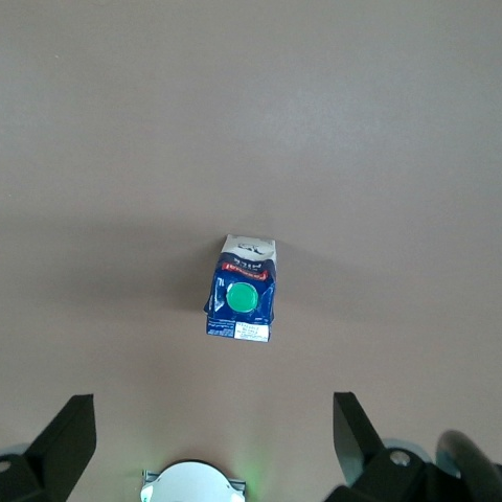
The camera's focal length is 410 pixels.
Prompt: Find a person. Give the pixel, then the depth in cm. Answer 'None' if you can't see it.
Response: None

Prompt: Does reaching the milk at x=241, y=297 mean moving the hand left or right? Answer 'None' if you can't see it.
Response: right

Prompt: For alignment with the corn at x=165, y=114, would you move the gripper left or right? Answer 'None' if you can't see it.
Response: None

